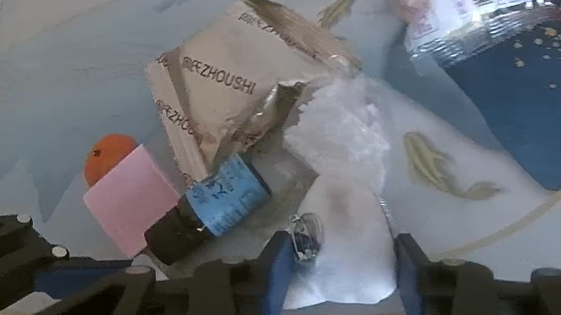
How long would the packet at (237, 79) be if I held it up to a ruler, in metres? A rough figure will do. 0.10 metres
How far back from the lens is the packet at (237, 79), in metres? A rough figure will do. 0.21 metres
